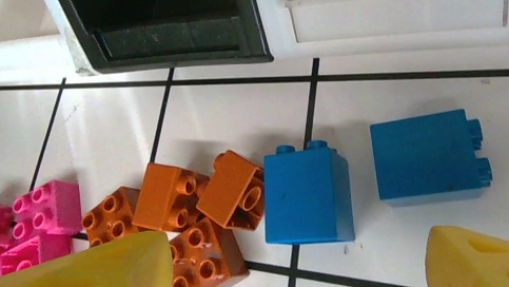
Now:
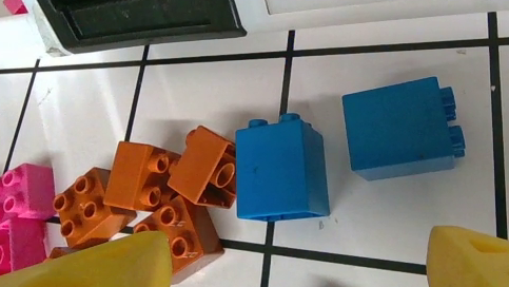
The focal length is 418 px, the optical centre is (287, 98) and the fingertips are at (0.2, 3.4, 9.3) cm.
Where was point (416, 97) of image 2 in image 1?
[444, 129]
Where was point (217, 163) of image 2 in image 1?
[246, 187]
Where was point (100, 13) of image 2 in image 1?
[130, 36]
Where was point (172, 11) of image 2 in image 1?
[201, 36]
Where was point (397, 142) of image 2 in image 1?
[426, 174]
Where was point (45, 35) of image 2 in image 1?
[76, 56]
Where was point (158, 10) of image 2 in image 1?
[188, 34]
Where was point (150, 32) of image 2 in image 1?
[179, 55]
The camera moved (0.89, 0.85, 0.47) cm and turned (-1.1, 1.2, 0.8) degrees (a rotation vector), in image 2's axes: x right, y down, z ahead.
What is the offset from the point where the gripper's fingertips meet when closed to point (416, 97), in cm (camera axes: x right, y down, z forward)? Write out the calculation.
In image 1: (444, 129)
Lens distortion: small
Corrected for the turn = (444, 129) rotated by (1.1, -1.2, -0.8) degrees = (434, 119)
Parallax in y = 119 - 97 = 22 px
Pixels from centre = 119 - 98 = 21 px
Depth = (focal length * move down - pixels from centre * move ahead) / parallax = (418 * 0.85 - 21 * 0.47) / 22 = (355.3 - 9.87) / 22 = 345.43 / 22 = 15.7 cm
Right of the camera = (x - centre x) * depth / focal length = (416 - 287) * 15.7 / 418 = 4.8 cm
Down from the camera = (y - centre y) * depth / focal length = (97 - 98) * 15.7 / 418 = 0.0 cm
Offset = (right, down, depth) - fingertips = (4.8, 0.0, 15.7) - (0.2, 3.4, 9.3) = (4.6, -3.4, 6.4) cm
If I closed now, would that point be between the fingertips? no
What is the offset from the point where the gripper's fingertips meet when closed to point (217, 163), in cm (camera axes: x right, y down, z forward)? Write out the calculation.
In image 1: (246, 187)
Lens distortion: small
Corrected for the turn = (246, 187) rotated by (1.1, -1.2, -0.8) degrees = (239, 179)
Parallax in x = 239 - 217 = 22 px
Pixels from centre = 239 - 287 = -48 px
Depth = (focal length * move right - pixels from centre * move ahead) / parallax = (418 * 0.89 - (-48) * 0.47) / 22 = (372.02 - (-22.56)) / 22 = 394.58 / 22 = 17.9 cm
Right of the camera = (x - centre x) * depth / focal length = (217 - 287) * 17.9 / 418 = -3.0 cm
Down from the camera = (y - centre y) * depth / focal length = (163 - 98) * 17.9 / 418 = 2.8 cm
Offset = (right, down, depth) - fingertips = (-3.0, 2.8, 17.9) - (0.2, 3.4, 9.3) = (-3.2, -0.6, 8.6) cm
If I closed now, would that point be between the fingertips? no
